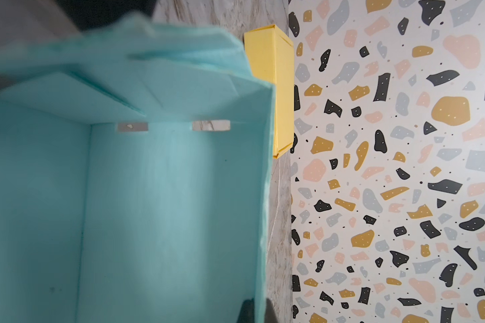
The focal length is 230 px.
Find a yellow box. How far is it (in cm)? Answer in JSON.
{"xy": [267, 42], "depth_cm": 27.8}
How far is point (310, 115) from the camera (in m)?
0.548
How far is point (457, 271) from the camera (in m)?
0.528
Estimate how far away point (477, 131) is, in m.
0.448
